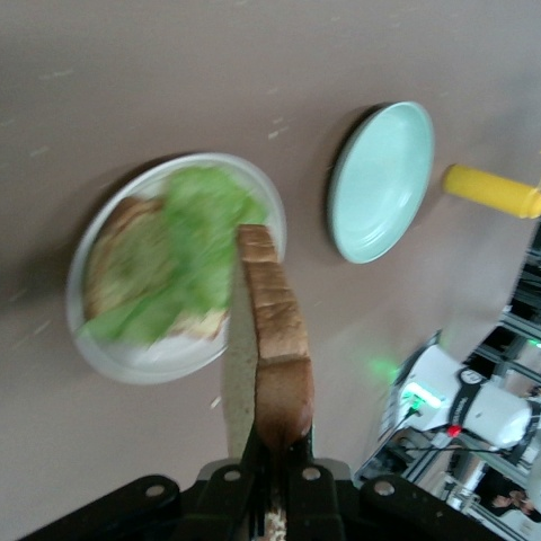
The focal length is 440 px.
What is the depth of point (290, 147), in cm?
43.0
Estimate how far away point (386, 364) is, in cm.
88.0
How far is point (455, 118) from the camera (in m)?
0.677
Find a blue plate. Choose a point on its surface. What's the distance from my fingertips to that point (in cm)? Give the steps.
Where the fingertips would meet: at (281, 440), depth ≈ 16.4 cm
Blue plate: at (381, 171), depth ≈ 56.3 cm
Ahead = object depth − fingertip depth = 56.3 − 16.4 = 39.9 cm
Right of the fingertips ≈ 10.4 cm
Down from the fingertips ≈ -19.6 cm
Total distance = √(ahead² + right² + down²) = √(39.9² + 10.4² + (-19.6)²) = 45.7 cm
